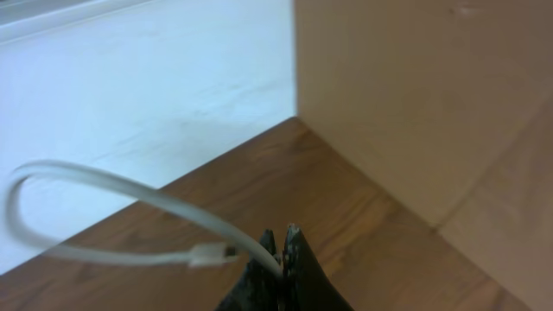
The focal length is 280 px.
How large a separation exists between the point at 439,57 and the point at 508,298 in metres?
0.40

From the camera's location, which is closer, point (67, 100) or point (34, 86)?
point (34, 86)

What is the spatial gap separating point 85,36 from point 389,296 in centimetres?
58.7

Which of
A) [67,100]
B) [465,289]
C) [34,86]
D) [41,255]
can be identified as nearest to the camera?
[34,86]

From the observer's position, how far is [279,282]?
6.7 centimetres

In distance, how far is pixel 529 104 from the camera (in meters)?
0.29

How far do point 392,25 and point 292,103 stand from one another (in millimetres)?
354

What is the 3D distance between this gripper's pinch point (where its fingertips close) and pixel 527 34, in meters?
0.33

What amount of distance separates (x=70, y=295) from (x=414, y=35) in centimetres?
66.4

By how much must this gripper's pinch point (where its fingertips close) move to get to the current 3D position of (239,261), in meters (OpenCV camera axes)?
(-0.061, 0.157, 0.406)

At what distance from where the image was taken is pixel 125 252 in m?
0.52

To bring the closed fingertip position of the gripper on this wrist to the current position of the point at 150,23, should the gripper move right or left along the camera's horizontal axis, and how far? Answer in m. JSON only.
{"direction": "left", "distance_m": 0.180}

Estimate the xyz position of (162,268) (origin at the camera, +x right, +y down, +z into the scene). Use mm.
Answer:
(-198, 203, 497)

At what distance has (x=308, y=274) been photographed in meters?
0.07

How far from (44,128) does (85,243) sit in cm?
24.9

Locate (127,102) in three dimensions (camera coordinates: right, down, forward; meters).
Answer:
(-0.237, -0.084, 0.451)

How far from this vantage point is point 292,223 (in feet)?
1.78

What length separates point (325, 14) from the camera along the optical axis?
0.46m

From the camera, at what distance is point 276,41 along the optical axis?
562mm

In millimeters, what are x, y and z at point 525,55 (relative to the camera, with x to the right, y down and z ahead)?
(246, -96, 271)

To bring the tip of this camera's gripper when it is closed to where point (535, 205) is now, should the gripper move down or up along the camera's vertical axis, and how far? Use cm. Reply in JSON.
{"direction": "down", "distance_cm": 2.7}

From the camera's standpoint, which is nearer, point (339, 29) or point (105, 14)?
point (105, 14)

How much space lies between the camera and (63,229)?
0.52 meters

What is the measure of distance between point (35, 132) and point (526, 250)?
0.70 m

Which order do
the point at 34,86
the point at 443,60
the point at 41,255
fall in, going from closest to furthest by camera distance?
the point at 443,60 < the point at 34,86 < the point at 41,255

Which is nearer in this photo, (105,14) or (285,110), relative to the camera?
(105,14)

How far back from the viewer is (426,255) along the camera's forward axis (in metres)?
0.49
